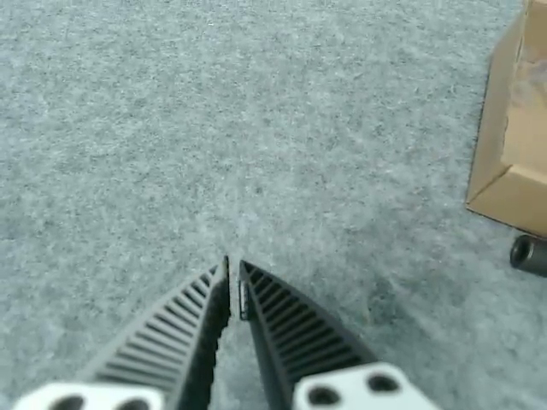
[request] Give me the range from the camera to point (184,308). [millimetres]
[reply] 105 millimetres.
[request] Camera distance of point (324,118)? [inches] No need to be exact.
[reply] 10 inches.
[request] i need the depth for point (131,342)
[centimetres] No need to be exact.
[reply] 9 centimetres.
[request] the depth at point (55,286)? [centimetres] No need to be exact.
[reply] 19 centimetres.
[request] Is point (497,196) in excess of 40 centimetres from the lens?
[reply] No.
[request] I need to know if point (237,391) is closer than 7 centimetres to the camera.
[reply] No.
